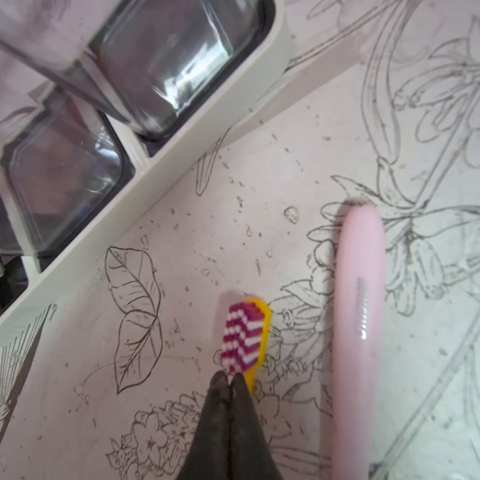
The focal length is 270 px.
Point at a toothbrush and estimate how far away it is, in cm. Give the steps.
Position in the image: (359, 284)
Endpoints: (333, 341), (379, 343)
Apparent span = sqrt((379 - 333)^2 + (343 - 341)^2) = 46 px
Real span: about 1.5 cm
Distance = focal length * real span / apparent span = 270 * 1.5 / 46 = 8.8 cm
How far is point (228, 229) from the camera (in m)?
0.115
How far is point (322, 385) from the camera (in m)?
0.098
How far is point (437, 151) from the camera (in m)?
0.091
